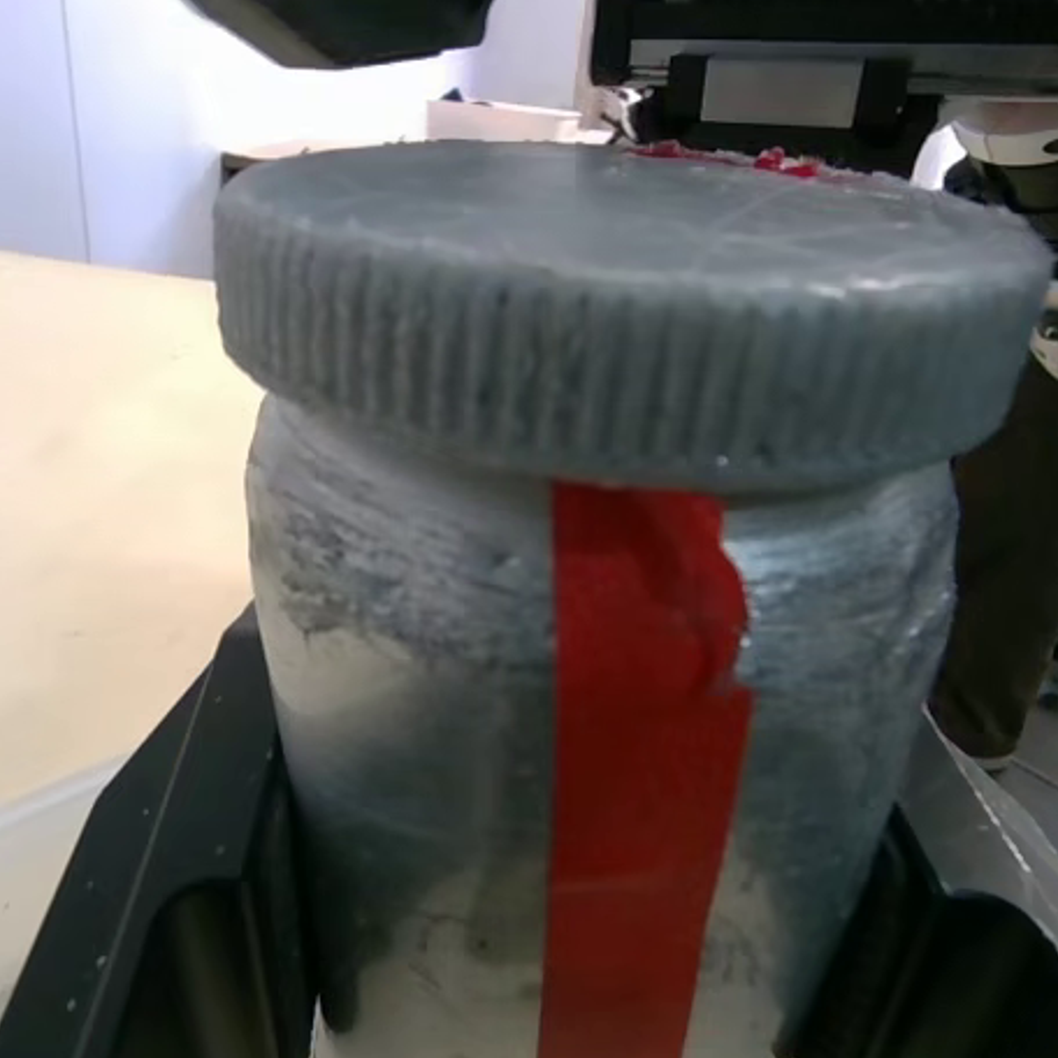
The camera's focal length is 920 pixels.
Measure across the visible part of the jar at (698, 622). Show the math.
Physical span ~ 4.6 cm
Edge pixels: (261, 622), (950, 622)
Span in pixels = 950 - 261 = 689 px
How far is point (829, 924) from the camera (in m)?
0.062
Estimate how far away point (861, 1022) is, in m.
0.064
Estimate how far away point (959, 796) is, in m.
0.064
